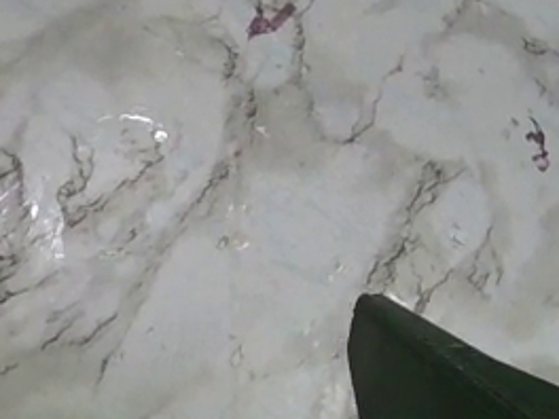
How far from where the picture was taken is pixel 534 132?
0.40m

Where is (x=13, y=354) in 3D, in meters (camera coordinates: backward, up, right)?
(-0.279, -0.051, -0.093)

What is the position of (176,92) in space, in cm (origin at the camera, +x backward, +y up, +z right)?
(-33.3, 4.7, -4.2)

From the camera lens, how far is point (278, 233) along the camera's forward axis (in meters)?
0.33

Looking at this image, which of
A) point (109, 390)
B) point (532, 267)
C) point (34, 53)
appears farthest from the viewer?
point (532, 267)

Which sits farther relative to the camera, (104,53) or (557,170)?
(557,170)

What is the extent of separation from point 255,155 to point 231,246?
0.04 meters

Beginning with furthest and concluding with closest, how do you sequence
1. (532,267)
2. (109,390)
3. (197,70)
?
1. (532,267)
2. (197,70)
3. (109,390)

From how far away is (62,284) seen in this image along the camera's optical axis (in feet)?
0.96

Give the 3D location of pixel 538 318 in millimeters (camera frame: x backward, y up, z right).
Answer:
(-368, -46, 106)

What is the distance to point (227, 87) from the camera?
0.34 metres

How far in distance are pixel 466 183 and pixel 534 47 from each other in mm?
84

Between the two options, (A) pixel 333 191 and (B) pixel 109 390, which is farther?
(A) pixel 333 191

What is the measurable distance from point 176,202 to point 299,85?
7.7 centimetres

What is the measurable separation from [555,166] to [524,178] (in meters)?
0.02

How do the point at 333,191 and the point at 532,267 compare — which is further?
the point at 532,267

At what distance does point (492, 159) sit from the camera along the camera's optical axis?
0.38 metres

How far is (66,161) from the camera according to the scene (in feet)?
1.01

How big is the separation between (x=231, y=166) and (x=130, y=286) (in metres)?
0.07

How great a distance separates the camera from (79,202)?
30.4 cm

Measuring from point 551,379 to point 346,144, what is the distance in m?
0.13

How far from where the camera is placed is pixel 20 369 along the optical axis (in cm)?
27.9

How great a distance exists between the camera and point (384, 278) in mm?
345
